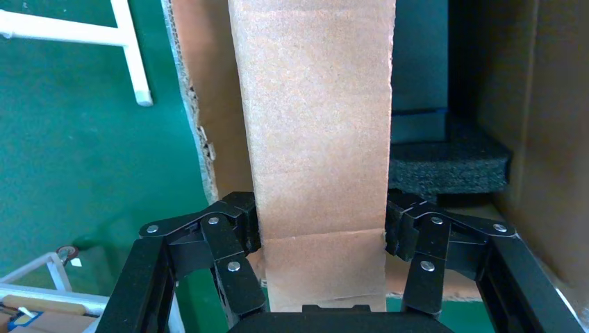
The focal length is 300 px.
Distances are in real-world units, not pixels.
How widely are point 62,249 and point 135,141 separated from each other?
0.92m

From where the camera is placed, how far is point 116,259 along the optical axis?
1.67 meters

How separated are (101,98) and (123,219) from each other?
61.8 centimetres

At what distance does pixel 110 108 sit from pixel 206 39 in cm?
121.5

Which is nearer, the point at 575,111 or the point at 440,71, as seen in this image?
the point at 575,111

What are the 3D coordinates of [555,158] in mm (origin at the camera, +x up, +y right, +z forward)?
(10, 235, 271)

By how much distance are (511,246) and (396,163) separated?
274 mm

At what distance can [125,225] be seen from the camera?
5.005ft

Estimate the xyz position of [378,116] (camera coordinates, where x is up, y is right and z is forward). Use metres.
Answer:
(0.020, 0.031, 0.113)

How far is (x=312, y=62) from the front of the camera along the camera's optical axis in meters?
0.11

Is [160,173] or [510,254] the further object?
[160,173]

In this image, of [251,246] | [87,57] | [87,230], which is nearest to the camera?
[251,246]

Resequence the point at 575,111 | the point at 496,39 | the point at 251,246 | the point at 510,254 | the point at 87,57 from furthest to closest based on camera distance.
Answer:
the point at 87,57
the point at 496,39
the point at 575,111
the point at 251,246
the point at 510,254

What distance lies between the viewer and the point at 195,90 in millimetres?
240

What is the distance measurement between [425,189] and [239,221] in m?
0.30

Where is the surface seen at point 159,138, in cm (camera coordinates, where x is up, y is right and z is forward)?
(13.0, -55.8, 123.6)

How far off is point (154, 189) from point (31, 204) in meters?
0.85

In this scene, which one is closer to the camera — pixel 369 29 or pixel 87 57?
pixel 369 29

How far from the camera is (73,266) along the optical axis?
1749mm

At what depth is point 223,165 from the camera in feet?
0.90

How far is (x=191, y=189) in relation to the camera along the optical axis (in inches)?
51.48

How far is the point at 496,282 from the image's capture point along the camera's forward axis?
10.1cm

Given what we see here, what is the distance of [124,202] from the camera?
1.46 m
